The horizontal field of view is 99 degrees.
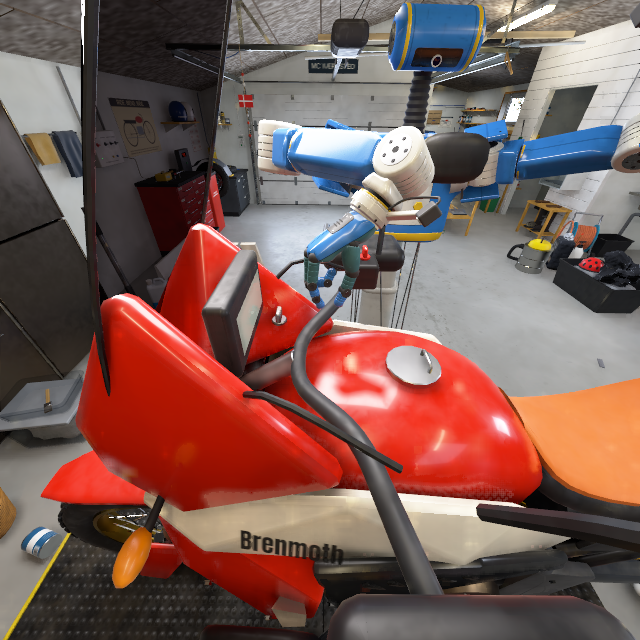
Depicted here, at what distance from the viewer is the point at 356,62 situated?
485.7 cm

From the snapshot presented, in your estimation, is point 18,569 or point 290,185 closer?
point 18,569

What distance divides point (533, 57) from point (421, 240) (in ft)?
24.758

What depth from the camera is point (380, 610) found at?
17.6 centimetres

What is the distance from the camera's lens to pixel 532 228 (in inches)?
182.60

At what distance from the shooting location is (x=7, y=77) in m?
1.979

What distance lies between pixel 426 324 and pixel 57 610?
2.819 meters

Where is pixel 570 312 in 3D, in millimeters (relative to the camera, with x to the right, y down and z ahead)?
(2657, -80, 2880)

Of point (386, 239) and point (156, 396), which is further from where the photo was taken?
point (386, 239)

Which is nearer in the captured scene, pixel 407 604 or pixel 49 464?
pixel 407 604

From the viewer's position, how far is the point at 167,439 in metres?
0.312

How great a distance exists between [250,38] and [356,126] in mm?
2622

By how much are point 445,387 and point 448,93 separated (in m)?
13.358

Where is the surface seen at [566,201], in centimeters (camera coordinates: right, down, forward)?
(385.0, -185.1, 424.0)

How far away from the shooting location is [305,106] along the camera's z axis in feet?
16.972

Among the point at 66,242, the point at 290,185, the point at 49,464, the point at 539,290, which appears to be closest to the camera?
the point at 49,464

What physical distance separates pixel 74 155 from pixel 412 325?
135.30 inches

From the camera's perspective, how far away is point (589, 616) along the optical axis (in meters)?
0.173

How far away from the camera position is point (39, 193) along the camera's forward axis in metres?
1.876

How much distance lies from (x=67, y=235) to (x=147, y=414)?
8.586 feet

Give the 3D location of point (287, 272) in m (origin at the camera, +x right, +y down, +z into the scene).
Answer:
(-0.425, -0.622, 3.553)

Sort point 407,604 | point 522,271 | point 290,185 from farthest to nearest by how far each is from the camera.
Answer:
point 290,185 > point 522,271 > point 407,604

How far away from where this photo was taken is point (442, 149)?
0.547 metres
